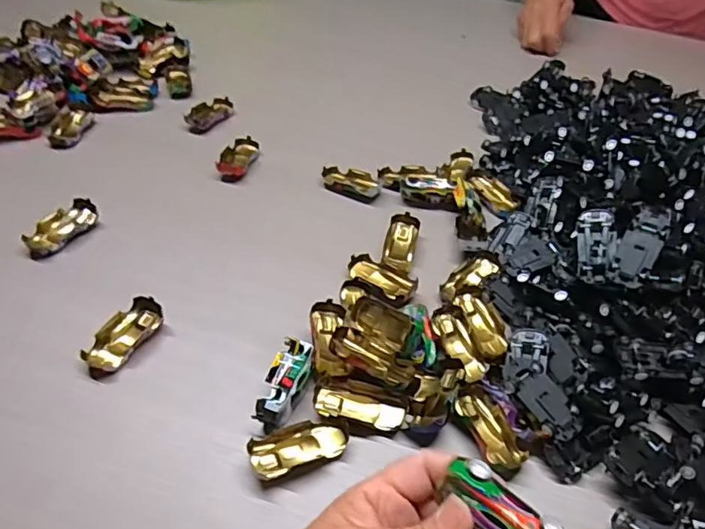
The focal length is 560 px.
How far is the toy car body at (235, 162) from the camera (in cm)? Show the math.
Opposite edges: (251, 137), (221, 180)
True size ≈ 5.4 cm
Apparent size = sqrt((251 - 221)^2 + (180 - 137)^2) = 52 px
Distance from the camera = focal length * true size / apparent size = 560 * 5.4 / 52 = 58.2 cm
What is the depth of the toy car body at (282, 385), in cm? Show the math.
Opposite edges: (305, 341), (264, 432)
True size ≈ 6.9 cm
Apparent size = sqrt((305 - 264)^2 + (432 - 341)^2) = 100 px
Distance from the camera = focal length * true size / apparent size = 560 * 6.9 / 100 = 38.6 cm
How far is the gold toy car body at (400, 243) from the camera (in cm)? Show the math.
Opposite edges: (407, 212), (395, 271)
True size ≈ 5.4 cm
Apparent size = sqrt((407 - 395)^2 + (271 - 212)^2) = 60 px
Distance from the camera = focal length * true size / apparent size = 560 * 5.4 / 60 = 50.4 cm
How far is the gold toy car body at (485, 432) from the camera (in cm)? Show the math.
Opposite edges: (461, 390), (519, 471)
True size ≈ 6.7 cm
Apparent size = sqrt((519 - 461)^2 + (471 - 390)^2) = 100 px
Distance from the camera = focal length * true size / apparent size = 560 * 6.7 / 100 = 37.5 cm
